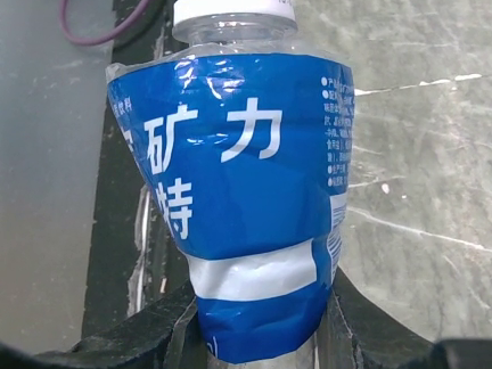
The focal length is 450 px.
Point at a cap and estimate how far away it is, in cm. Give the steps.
Position in the image: (220, 1)
Edge pixels: (175, 9), (292, 3)
Span in pixels = sqrt((292 - 175)^2 + (9 - 3)^2) = 117 px
Real span: about 2.8 cm
Distance from the camera = focal length * real span / span in pixels = 450 * 2.8 / 117 = 10.8 cm
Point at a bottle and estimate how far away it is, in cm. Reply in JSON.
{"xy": [236, 124], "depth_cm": 8.8}
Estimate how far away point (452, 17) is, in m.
0.366
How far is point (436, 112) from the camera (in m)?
0.346
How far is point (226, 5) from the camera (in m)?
0.102
